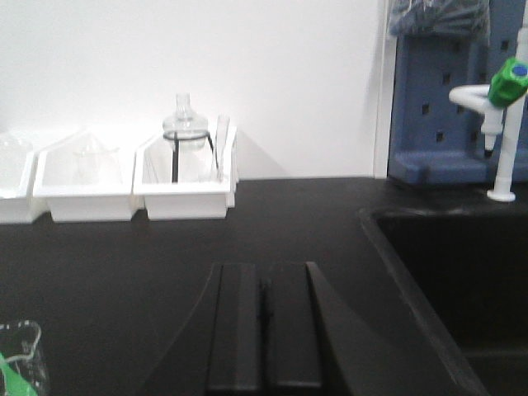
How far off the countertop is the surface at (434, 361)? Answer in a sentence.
The surface at (434, 361) is 0mm above the countertop.
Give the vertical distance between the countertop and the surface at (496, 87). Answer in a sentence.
The surface at (496, 87) is 215mm above the countertop.
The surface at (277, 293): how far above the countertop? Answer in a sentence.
Relative to the countertop, the height of the surface at (277, 293) is 216mm.
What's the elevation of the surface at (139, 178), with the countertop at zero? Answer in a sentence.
Measured up from the countertop, the surface at (139, 178) is at 73mm.
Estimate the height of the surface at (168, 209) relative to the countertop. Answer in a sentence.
The surface at (168, 209) is 18mm above the countertop.
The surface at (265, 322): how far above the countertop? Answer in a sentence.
The surface at (265, 322) is 217mm above the countertop.
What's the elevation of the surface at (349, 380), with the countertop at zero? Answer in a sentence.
Measured up from the countertop, the surface at (349, 380) is at 223mm.
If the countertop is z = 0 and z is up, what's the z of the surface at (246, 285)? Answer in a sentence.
The surface at (246, 285) is 217mm above the countertop.
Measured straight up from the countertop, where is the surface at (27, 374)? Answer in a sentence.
The surface at (27, 374) is 30mm above the countertop.
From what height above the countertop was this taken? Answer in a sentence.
The lens's height over the countertop is 275mm.
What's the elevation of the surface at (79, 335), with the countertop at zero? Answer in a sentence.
Relative to the countertop, the height of the surface at (79, 335) is 0mm.
